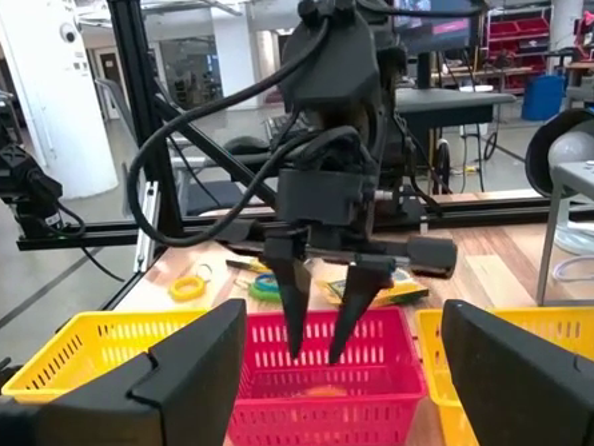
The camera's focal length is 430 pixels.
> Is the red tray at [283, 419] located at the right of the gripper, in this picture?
No.
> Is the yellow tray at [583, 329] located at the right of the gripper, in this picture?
Yes.
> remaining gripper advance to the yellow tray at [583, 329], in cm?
20.7
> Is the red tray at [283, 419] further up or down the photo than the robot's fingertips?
Down.
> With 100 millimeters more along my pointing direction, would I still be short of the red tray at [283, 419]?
Yes.
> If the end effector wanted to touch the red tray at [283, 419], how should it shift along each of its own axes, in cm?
2.4 left, 16.2 down, 13.8 forward
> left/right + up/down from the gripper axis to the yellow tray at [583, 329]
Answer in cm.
21.7 right, 13.4 down
